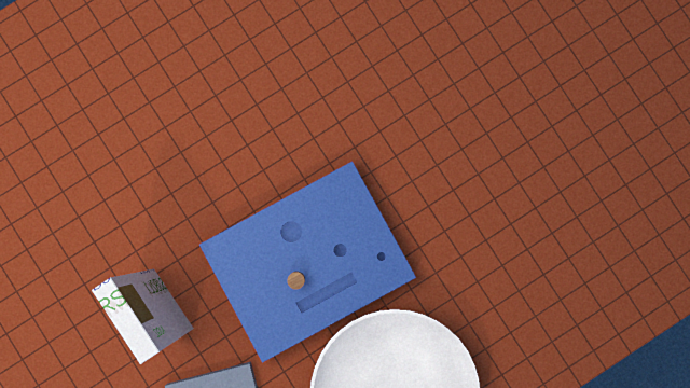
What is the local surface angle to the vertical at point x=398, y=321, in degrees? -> 39
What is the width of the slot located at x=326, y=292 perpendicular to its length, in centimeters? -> 1
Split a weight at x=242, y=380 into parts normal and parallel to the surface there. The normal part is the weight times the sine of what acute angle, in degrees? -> 90
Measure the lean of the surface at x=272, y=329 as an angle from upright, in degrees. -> 90
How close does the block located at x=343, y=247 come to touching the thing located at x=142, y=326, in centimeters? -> 5
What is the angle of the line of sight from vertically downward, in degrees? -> 3
